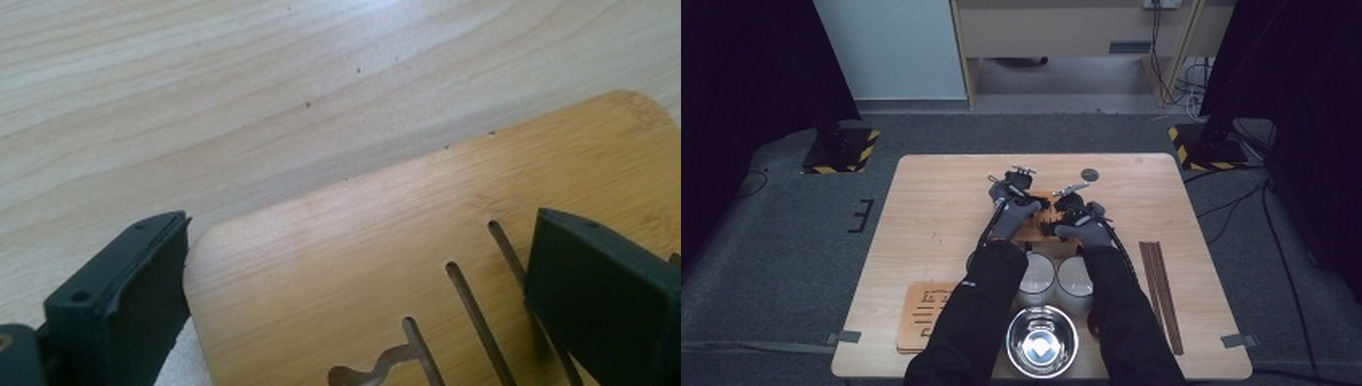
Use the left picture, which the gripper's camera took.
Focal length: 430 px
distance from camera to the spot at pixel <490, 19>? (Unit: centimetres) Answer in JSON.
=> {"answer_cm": 18.6}
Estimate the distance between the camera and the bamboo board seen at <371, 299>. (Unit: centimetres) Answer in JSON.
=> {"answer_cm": 8.7}
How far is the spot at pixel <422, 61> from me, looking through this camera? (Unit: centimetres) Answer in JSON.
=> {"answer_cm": 17.2}
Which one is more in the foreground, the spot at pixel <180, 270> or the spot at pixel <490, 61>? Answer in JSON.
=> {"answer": "spot at pixel <180, 270>"}
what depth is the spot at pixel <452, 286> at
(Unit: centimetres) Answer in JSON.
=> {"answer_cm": 9.1}
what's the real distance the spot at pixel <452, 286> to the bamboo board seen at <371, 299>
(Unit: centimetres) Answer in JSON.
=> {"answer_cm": 1.8}
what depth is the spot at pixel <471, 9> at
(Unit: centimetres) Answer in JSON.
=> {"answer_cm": 18.8}
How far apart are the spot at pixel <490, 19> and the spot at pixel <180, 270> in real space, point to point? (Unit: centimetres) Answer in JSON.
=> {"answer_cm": 16.4}
